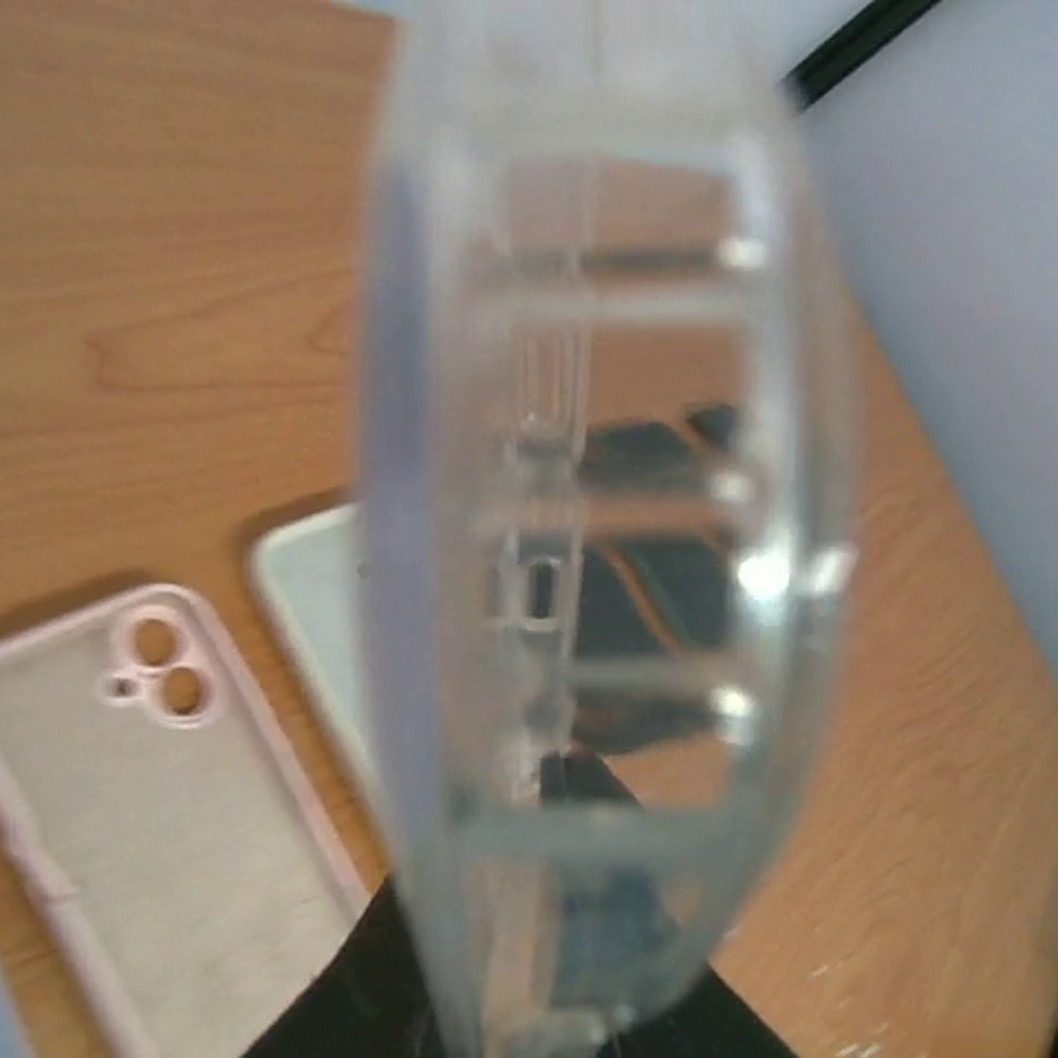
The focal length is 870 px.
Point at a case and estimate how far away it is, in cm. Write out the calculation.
Location: (177, 849)
Opposite edges: (31, 892), (294, 758)
Span in the image = sqrt((294 - 31)^2 + (892 - 758)^2) = 295 px
Physical span: about 8.1 cm
Depth = focal length * physical span / span in the image = 870 * 8.1 / 295 = 23.9 cm
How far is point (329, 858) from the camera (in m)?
0.275
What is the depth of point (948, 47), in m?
0.724
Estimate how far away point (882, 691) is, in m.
0.545
